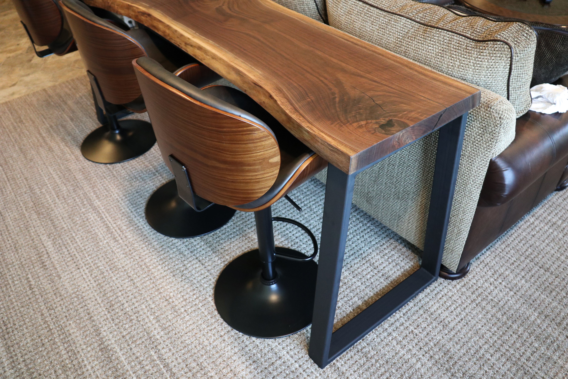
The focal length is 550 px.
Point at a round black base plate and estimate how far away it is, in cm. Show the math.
Location: (267, 299)
Edge pixels: (214, 299), (314, 291)
Size in pixels = sqrt((314 - 214)^2 + (299 - 291)^2) = 100 px
True size ≈ 37.2 cm
Distance from the camera = focal length * true size / size in pixels = 550 * 37.2 / 100 = 204.6 cm
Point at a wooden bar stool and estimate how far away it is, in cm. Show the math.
Location: (244, 182)
Edge pixels: (146, 57), (294, 332)
Size in pixels = sqrt((294 - 146)^2 + (332 - 57)^2) = 312 px
True size ≈ 91.1 cm
Distance from the camera = focal length * true size / size in pixels = 550 * 91.1 / 312 = 160.6 cm
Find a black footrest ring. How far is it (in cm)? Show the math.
Location: (307, 232)
Edge pixels: (284, 217), (309, 260)
Size in pixels = sqrt((309 - 284)^2 + (260 - 217)^2) = 50 px
True size ≈ 18.9 cm
Distance from the camera = focal length * true size / size in pixels = 550 * 18.9 / 50 = 207.9 cm
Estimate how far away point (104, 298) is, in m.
2.101
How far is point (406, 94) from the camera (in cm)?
157.3
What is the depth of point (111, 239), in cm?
234.8
